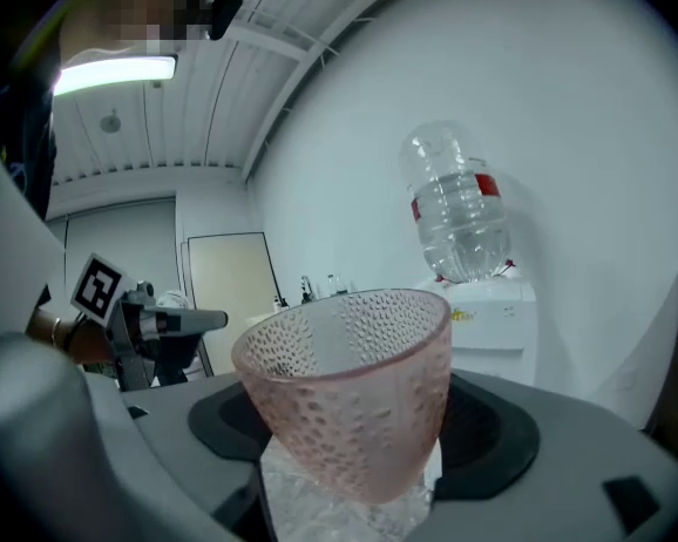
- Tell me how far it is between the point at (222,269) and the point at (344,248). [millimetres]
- ~1474 millimetres.
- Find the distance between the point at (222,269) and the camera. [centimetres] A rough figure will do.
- ~178 centimetres.
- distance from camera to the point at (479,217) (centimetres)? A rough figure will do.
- ~32 centimetres.
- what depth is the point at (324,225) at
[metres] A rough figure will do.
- ~1.24 metres.
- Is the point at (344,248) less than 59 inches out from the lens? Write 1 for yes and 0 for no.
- 1
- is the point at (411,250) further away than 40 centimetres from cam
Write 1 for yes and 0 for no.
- 1
